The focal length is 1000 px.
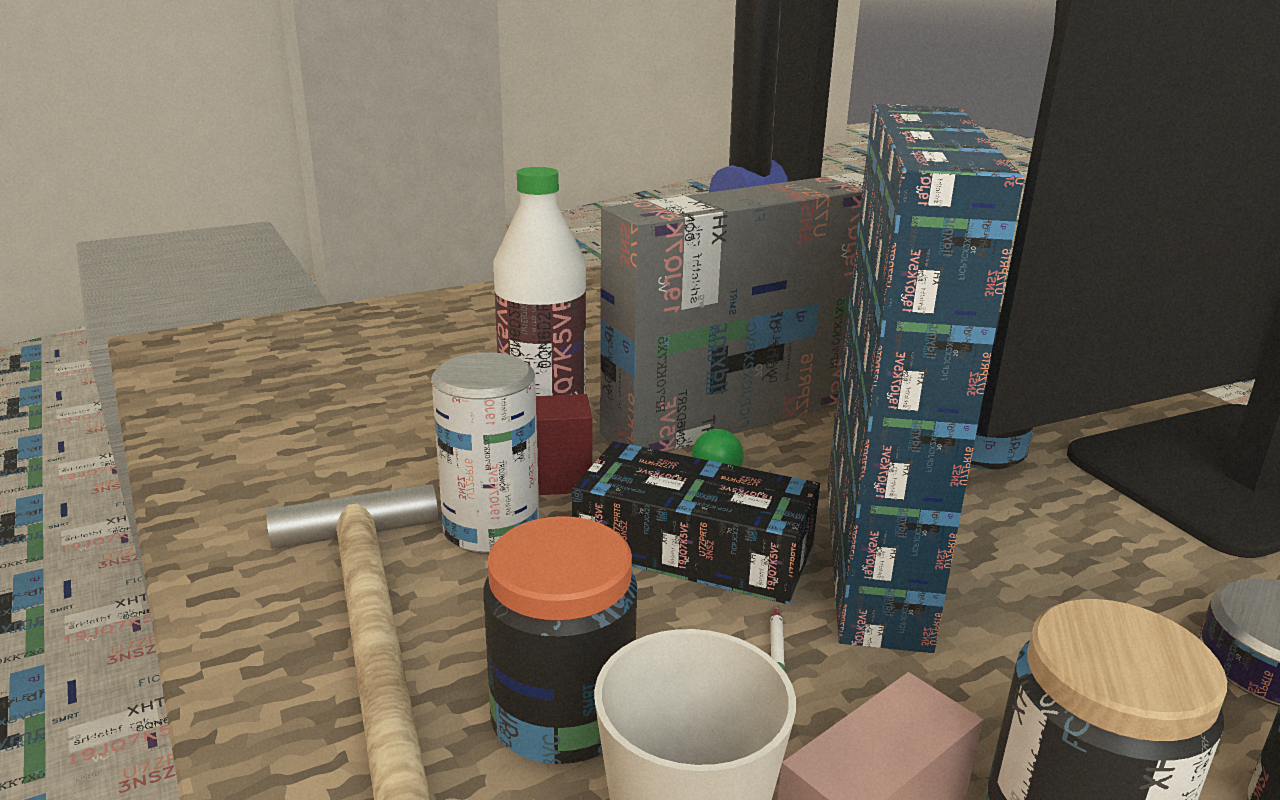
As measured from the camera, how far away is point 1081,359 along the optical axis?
0.65m

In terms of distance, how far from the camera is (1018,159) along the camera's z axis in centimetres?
536.1

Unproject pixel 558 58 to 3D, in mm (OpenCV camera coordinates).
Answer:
(-324, -1356, 3984)

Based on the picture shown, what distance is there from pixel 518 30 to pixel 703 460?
346.6cm

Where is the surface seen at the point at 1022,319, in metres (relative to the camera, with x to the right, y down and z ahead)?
(0.233, -0.049, 0.611)

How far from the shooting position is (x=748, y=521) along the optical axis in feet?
2.04

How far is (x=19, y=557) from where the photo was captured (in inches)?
76.25

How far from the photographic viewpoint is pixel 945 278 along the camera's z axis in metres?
0.49

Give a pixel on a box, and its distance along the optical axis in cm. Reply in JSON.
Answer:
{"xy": [703, 518], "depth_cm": 62.5}

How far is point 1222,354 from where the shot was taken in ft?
2.32

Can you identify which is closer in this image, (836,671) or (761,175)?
(836,671)

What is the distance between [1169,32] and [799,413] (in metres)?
0.41

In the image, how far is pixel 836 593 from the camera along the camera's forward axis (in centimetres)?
63.1

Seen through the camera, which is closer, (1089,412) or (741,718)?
(741,718)

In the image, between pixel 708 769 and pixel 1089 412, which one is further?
pixel 1089 412

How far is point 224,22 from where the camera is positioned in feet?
9.87

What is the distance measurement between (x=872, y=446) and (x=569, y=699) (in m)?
0.20

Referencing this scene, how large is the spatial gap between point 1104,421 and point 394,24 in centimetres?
259.5
